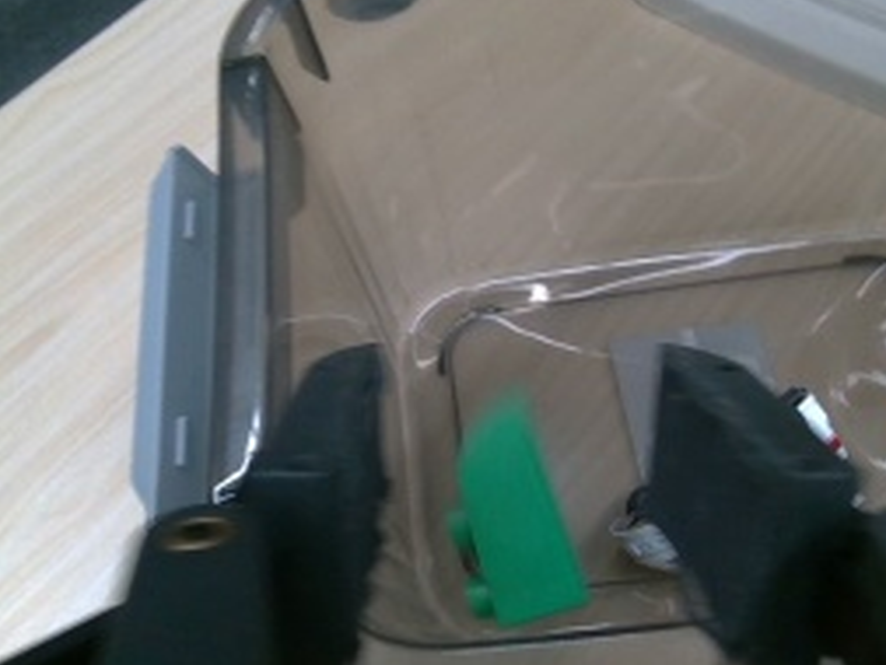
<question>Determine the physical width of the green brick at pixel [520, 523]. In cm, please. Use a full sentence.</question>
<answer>The true width of the green brick at pixel [520, 523] is 3.3 centimeters.</answer>
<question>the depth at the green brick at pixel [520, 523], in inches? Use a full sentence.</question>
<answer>Seen from the camera, the green brick at pixel [520, 523] lies at a depth of 9.2 inches.</answer>
